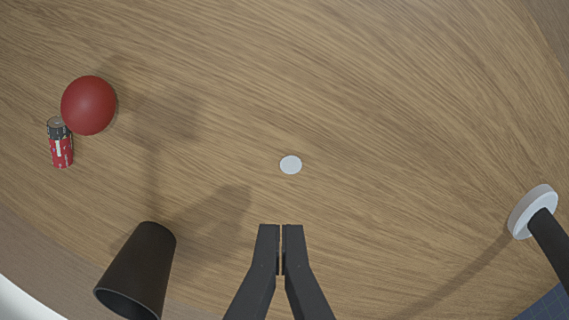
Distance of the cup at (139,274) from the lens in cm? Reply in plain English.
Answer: It's 21.4 centimetres away.
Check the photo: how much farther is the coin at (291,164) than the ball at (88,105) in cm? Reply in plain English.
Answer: 7.2 centimetres, approximately.
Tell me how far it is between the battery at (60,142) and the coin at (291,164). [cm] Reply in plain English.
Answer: My estimate is 22.9 centimetres.
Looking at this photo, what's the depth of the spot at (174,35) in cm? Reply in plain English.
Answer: It's about 17.2 centimetres away.
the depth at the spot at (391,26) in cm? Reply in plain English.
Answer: I'd estimate 16.5 centimetres.
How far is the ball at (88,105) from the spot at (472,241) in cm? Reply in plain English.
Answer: The distance is about 45.1 centimetres.
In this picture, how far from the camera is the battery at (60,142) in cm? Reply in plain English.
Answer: Roughly 19.8 centimetres from the viewpoint.
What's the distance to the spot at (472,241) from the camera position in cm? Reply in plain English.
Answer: 29.3 centimetres from the camera.
